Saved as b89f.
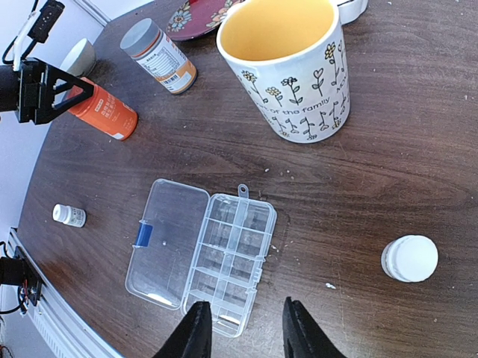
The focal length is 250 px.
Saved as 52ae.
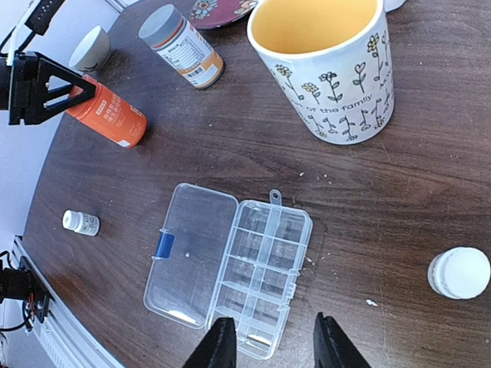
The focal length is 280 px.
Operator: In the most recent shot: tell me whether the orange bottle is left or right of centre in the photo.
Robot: left
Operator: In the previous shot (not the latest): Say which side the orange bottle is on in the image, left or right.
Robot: left
